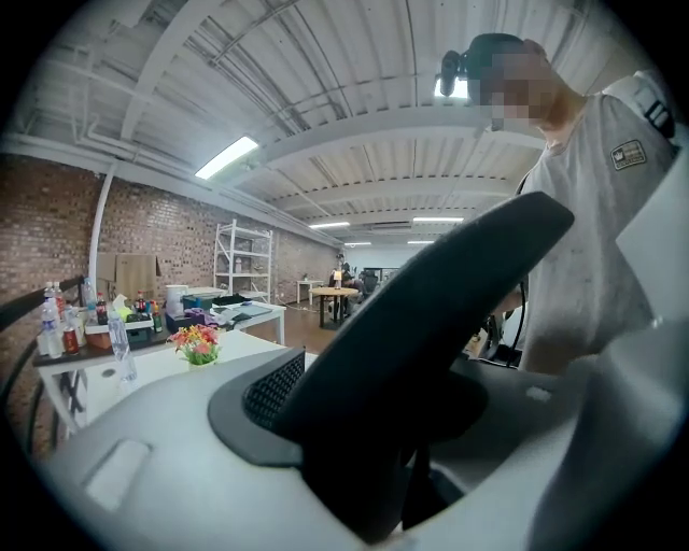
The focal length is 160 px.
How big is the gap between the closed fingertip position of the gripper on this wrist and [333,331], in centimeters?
297.3

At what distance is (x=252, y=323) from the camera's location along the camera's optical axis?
1144 mm

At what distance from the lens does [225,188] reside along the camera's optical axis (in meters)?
2.437

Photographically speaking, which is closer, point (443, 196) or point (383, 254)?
point (443, 196)

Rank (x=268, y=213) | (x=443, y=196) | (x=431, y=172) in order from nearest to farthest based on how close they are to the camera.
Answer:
(x=431, y=172), (x=443, y=196), (x=268, y=213)

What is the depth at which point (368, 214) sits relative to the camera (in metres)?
4.694

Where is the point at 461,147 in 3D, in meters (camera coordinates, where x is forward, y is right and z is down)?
(1.724, 1.685, -1.828)

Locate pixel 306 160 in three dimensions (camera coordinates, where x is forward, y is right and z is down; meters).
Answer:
(2.375, -0.668, -1.882)

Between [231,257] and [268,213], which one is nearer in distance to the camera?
[231,257]

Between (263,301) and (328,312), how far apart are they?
1580mm

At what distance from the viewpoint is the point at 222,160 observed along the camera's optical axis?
54.99 inches

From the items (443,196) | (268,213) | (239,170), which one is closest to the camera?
(239,170)

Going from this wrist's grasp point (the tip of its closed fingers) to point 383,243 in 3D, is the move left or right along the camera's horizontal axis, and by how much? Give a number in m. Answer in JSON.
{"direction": "right", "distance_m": 1.085}

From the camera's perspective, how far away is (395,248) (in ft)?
14.807

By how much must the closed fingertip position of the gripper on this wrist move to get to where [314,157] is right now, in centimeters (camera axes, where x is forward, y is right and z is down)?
(219.7, -51.7, -193.6)

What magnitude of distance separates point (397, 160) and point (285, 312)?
4.069 m

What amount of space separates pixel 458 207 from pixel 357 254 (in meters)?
3.192

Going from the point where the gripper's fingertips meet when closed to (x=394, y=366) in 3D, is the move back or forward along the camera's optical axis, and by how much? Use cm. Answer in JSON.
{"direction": "back", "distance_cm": 4.1}

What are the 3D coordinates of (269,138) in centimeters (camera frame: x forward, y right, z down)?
(176.0, -106.7, -188.2)

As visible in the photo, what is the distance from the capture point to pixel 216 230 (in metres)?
2.666

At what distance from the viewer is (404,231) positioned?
14.931 ft

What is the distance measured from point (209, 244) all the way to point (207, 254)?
0.638ft

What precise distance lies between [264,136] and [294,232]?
3.464 meters

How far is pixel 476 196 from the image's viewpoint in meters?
3.020

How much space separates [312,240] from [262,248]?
1.807 m

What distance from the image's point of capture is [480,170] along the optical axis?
6.899 feet
